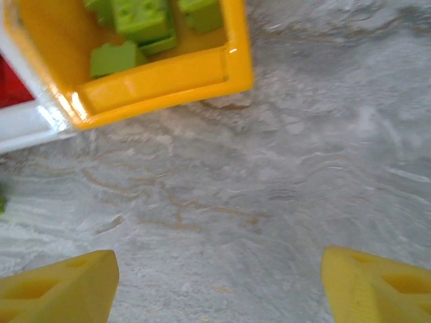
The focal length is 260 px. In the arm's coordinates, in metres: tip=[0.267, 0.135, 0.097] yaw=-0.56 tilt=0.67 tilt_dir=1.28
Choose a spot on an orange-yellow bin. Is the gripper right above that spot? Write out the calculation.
Orange-yellow bin: at (169, 76)
Spot straight below the gripper: (244, 240)
Gap right in the image ≈ -0.034 m
Gap up in the image ≈ 0.096 m
Image right, in the arm's axes = (cos(yaw), sin(yaw)) = (cos(-0.56), sin(-0.56)) = (0.847, -0.531)
Image up, in the arm's axes = (-sin(yaw), cos(yaw)) = (0.531, 0.847)
Move = gap right * image right + gap up * image up = -0.034 * (0.847, -0.531) + 0.096 * (0.531, 0.847) = (0.022, 0.099) m
Goal = tip + move = (0.267, 0.135) + (0.022, 0.099) = (0.289, 0.234) m
Length of the move = sqrt(0.022^2 + 0.099^2) = 0.101 m
Lined up (within 0.02 m)? 0.101 >= 0.02, so no
